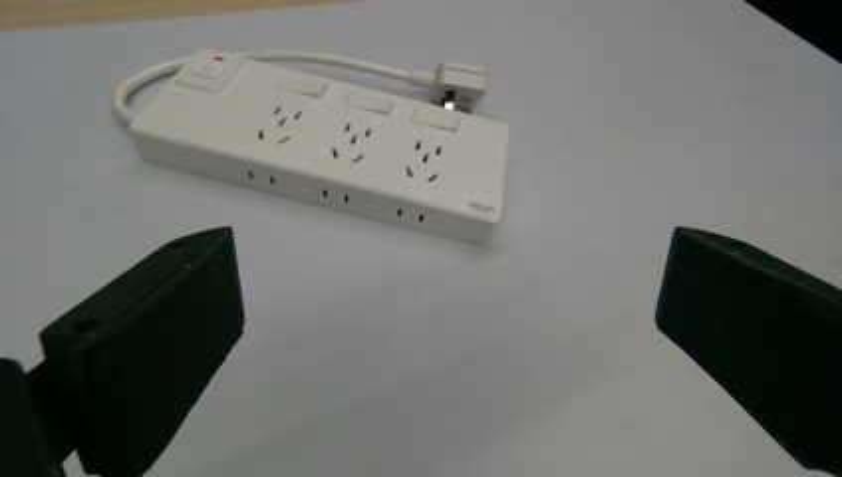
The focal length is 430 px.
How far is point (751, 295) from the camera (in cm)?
7.3
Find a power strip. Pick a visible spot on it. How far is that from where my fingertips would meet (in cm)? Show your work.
Where the fingertips would meet: pixel (460, 263), depth ≈ 11.2 cm
Power strip: pixel (308, 138), depth ≈ 24.9 cm
Ahead = object depth - fingertip depth = 24.9 - 11.2 = 13.7 cm
Right of the fingertips ≈ -7.5 cm
Down from the fingertips ≈ -6.4 cm
Straight-line distance = √(ahead² + right² + down²) = √(13.7² + (-7.5)² + (-6.4)²) = 16.9 cm
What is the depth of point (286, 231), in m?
0.239
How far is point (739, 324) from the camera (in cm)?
7.5
